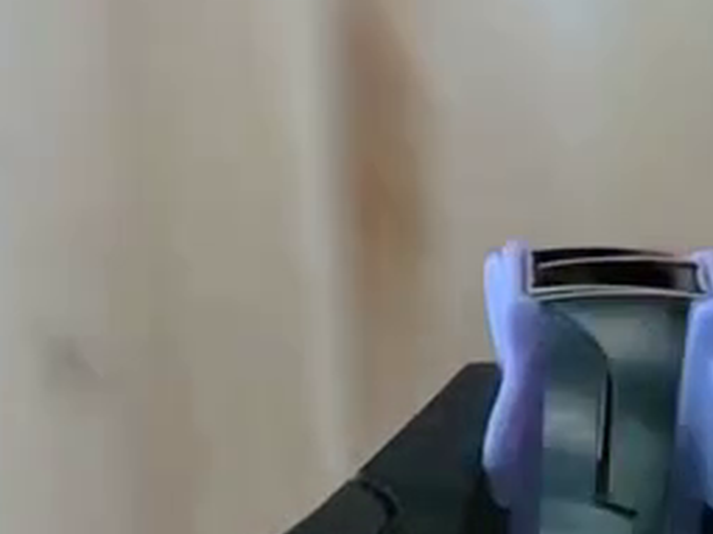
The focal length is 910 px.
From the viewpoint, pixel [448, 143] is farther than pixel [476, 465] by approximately 2.9 inches.
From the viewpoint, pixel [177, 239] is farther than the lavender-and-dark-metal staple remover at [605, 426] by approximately 3.0 inches.
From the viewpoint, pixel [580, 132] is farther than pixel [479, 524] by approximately 2.9 inches.
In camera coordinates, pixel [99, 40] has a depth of 6.6 inches.
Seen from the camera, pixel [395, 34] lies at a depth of 6.1 inches.
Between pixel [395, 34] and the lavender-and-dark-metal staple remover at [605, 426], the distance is 3.5 inches.
